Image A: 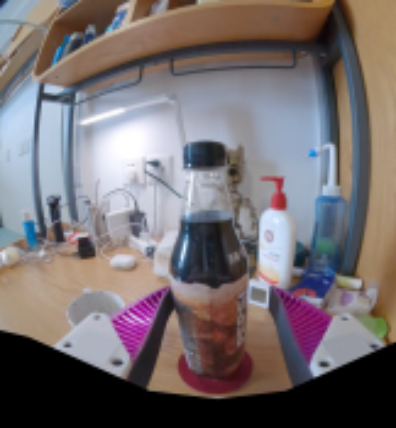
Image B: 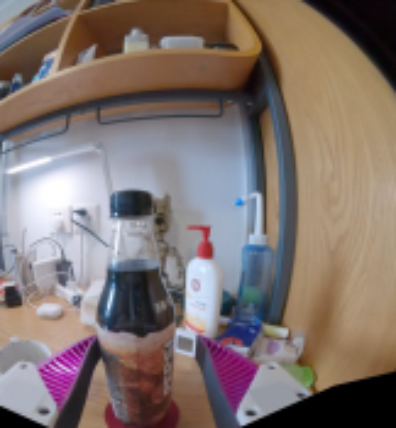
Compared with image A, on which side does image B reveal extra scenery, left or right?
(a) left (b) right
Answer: b
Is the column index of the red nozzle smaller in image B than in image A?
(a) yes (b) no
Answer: a
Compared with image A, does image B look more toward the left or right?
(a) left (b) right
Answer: b
